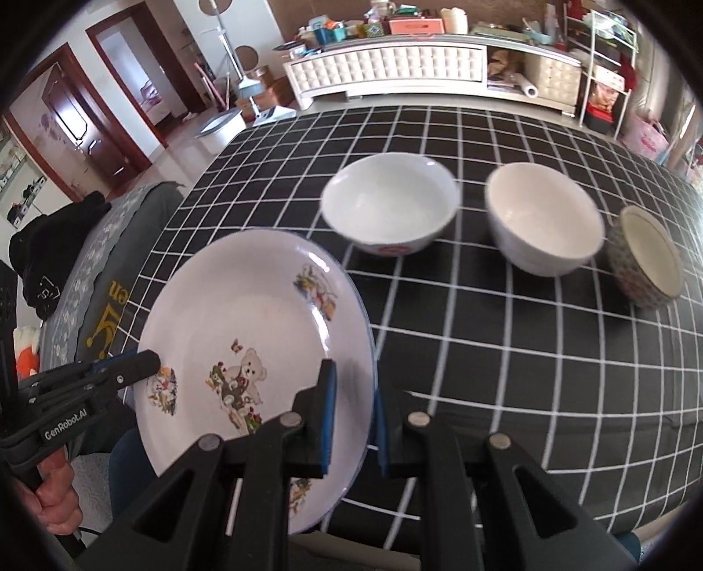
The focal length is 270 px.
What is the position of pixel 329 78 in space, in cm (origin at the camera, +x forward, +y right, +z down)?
(119.2, -13.7, -129.5)

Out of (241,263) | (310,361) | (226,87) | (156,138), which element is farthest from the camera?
(156,138)

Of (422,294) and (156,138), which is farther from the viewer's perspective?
(156,138)

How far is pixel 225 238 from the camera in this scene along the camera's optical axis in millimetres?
157

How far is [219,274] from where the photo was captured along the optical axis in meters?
0.165

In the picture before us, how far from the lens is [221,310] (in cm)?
16.9

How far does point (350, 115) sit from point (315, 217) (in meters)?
0.258

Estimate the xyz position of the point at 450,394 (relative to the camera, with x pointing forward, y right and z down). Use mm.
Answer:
(180, 72, 71)

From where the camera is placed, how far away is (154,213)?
1.777 ft

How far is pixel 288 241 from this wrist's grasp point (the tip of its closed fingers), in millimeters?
79

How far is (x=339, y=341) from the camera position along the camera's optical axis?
0.415 ft

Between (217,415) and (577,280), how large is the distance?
314 mm

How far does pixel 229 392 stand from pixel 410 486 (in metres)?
0.140

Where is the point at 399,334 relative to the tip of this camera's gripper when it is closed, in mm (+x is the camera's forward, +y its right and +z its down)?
(82, 36, -8)

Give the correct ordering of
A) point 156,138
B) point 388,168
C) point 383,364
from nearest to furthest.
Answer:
point 383,364
point 388,168
point 156,138

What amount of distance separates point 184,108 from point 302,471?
4312 millimetres

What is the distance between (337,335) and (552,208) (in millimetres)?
236

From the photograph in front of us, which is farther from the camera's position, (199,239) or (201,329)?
(199,239)

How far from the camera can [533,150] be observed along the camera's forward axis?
0.896ft

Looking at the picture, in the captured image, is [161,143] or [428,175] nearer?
[428,175]

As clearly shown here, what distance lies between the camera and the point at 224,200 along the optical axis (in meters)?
0.362

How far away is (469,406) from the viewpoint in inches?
6.78

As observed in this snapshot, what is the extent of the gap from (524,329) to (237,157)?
51.9cm

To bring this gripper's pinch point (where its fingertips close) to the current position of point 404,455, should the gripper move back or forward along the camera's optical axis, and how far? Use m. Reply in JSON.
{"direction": "back", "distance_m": 0.062}

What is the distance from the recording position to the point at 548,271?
168 mm

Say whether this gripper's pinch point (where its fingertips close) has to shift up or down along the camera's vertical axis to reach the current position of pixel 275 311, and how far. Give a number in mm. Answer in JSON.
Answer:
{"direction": "up", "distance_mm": 29}

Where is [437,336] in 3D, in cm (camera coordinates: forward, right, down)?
(20.3, 6.6, 3.0)
